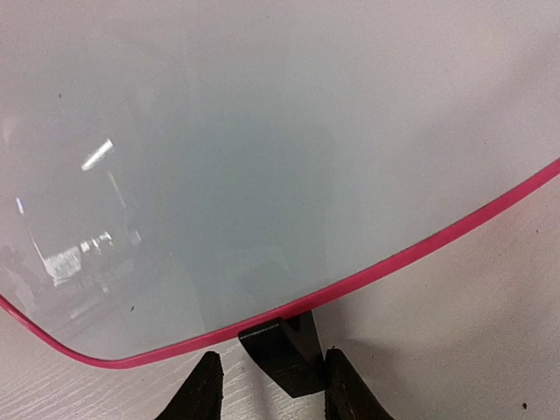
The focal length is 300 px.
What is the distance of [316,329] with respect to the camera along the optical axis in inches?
4.00

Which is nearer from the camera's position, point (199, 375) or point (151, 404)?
point (199, 375)

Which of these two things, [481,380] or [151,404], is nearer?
[481,380]

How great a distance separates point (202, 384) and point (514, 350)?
0.342 feet

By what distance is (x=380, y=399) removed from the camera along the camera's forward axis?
85mm

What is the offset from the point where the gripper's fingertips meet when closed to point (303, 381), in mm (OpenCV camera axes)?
(7, 1, -12)

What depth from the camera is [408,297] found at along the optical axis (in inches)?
3.78

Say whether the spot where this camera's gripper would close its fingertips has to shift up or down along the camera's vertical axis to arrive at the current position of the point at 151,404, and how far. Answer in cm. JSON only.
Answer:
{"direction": "down", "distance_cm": 3.8}

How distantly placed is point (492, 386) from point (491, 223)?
0.059m

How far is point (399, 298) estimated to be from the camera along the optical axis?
3.82 inches

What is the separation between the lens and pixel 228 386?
10.5cm

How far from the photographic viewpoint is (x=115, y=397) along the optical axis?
0.119 metres

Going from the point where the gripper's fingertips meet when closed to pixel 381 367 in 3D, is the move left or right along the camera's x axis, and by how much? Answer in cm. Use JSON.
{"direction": "right", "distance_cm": 3.5}

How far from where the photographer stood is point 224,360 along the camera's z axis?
11.0cm

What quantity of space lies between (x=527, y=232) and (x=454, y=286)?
0.123ft

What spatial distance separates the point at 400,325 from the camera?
93mm

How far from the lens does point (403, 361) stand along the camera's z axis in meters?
0.087

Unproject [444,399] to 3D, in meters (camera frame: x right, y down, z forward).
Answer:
(0.057, 0.063, 0.076)

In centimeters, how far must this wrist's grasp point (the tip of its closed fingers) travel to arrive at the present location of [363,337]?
3.0

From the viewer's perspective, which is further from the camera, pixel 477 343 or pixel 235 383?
pixel 235 383

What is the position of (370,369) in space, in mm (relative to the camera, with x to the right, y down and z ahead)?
(33, 55, 90)

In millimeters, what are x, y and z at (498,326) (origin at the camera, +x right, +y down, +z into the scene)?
(77, 40, 79)
